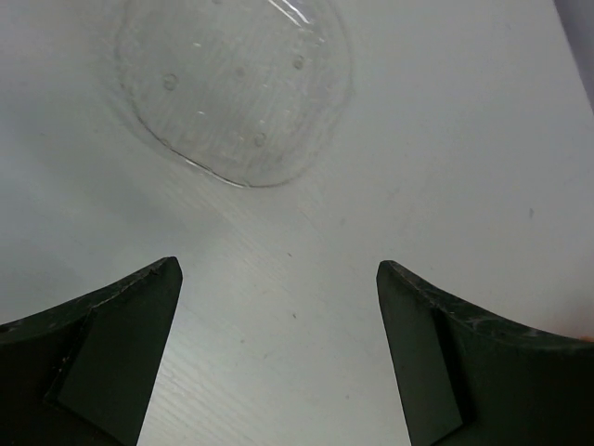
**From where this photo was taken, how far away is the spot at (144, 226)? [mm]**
216 millimetres

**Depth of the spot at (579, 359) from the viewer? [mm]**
45 millimetres

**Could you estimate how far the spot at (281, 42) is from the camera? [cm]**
24.4 centimetres

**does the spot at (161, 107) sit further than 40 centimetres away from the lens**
no

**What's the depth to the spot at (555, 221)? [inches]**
16.6 inches

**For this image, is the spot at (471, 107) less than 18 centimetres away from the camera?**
no

